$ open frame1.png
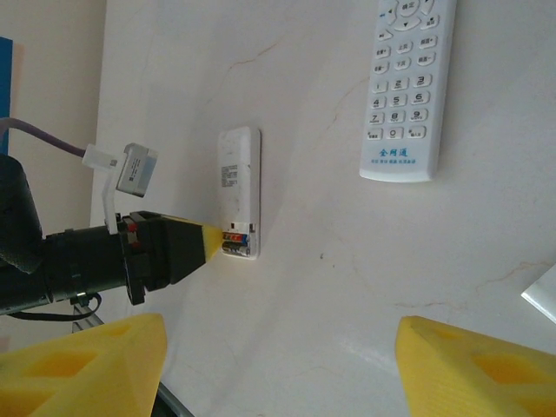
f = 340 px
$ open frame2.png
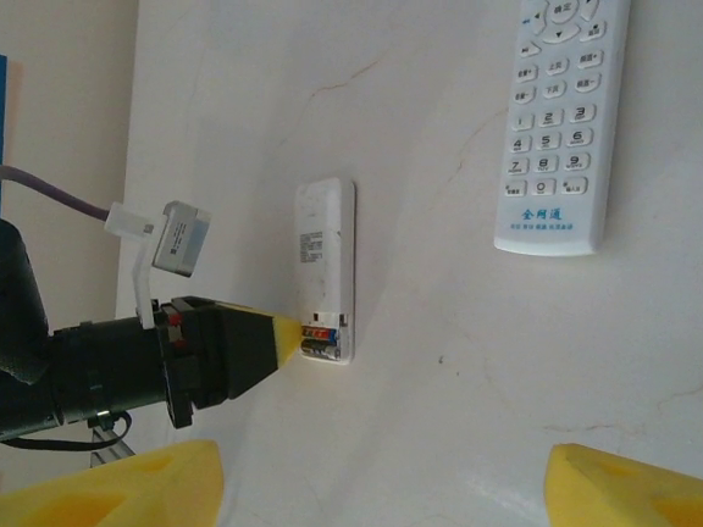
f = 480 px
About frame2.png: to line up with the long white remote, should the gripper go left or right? right
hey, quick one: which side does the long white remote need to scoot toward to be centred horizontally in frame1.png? left
